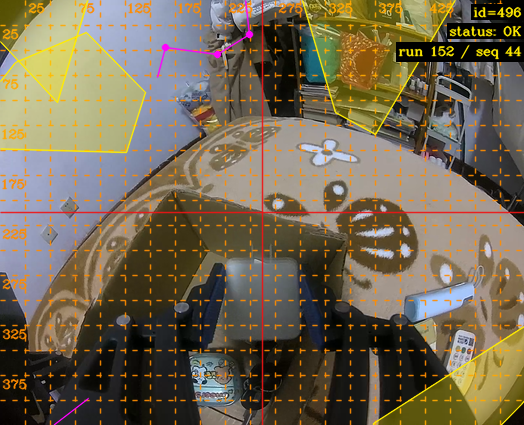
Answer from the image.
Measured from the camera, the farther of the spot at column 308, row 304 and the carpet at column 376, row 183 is the carpet at column 376, row 183.
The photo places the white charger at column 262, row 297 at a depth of 0.107 m.
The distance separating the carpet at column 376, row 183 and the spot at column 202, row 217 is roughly 0.255 m.
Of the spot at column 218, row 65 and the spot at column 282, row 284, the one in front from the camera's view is the spot at column 282, row 284.
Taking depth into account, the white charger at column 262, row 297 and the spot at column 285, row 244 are 0.053 m apart.
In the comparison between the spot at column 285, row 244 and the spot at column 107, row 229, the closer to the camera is the spot at column 285, row 244.
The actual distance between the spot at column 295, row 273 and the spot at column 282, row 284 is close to 0.010 m.
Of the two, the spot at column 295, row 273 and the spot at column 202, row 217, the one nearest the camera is the spot at column 295, row 273.
